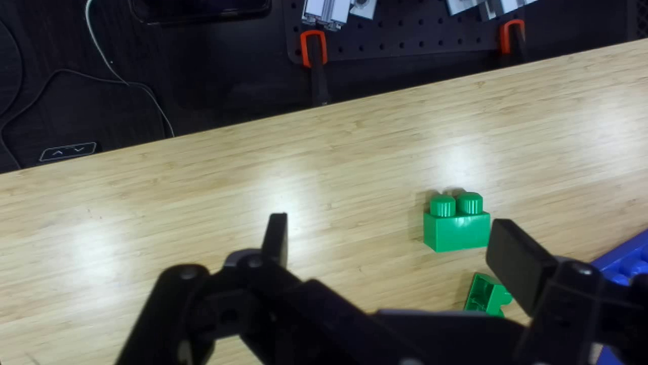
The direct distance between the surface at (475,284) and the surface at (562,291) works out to 388 mm.
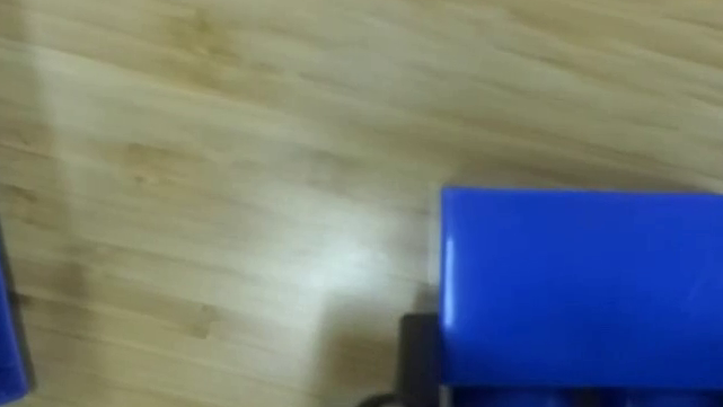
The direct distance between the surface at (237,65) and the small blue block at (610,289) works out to 95 mm.
